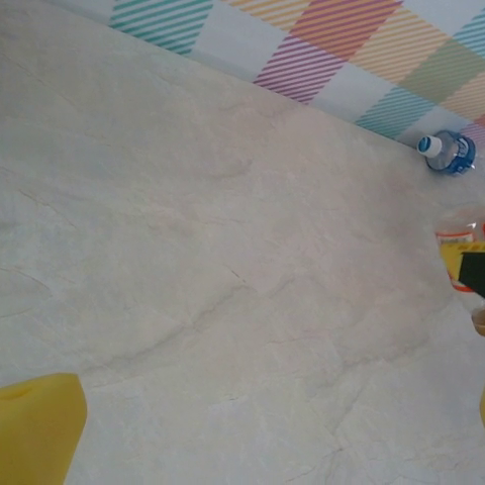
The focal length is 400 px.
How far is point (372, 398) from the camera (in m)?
0.430
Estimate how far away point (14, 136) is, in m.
0.324
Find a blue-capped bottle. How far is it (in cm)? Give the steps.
Pixel: (447, 152)
Opposite edges: (455, 175), (458, 133)
Apparent span = sqrt((458 - 455)^2 + (175 - 133)^2) = 42 px
Actual span: about 6.7 cm
Distance = focal length * actual span / apparent span = 400 * 6.7 / 42 = 63.8 cm
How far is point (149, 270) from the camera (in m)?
0.347
